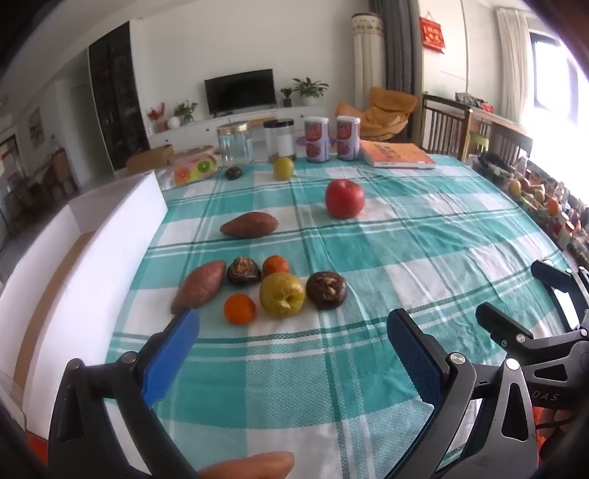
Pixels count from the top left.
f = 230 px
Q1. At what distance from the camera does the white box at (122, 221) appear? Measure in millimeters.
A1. Its depth is about 277 millimeters.

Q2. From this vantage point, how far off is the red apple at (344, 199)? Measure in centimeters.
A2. Maybe 34.0 centimeters.

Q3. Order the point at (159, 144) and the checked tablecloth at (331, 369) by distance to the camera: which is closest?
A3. The nearer one is the checked tablecloth at (331, 369).

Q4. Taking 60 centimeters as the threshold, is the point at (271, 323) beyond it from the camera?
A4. no

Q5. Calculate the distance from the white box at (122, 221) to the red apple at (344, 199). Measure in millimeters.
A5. Looks like 350 millimeters.

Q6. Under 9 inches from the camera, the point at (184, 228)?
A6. no

